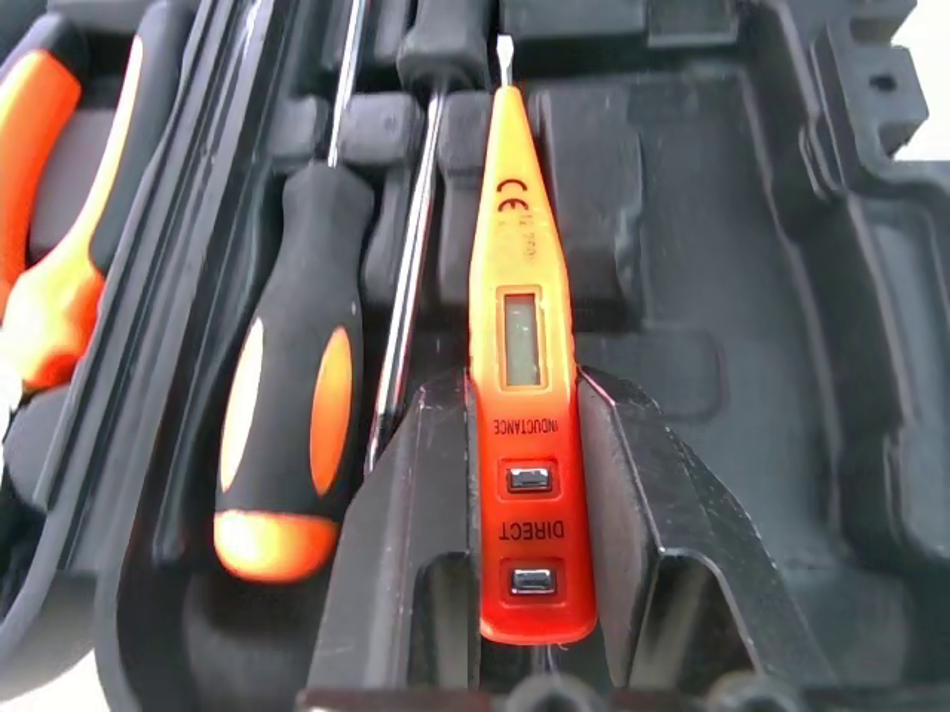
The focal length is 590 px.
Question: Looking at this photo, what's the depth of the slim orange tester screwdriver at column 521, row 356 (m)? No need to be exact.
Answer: 0.09 m

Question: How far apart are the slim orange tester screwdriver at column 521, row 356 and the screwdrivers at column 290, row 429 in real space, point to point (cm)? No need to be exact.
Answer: 5 cm

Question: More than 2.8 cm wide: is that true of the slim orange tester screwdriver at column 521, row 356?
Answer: nope

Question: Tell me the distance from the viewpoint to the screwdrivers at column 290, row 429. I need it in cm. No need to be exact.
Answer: 11 cm

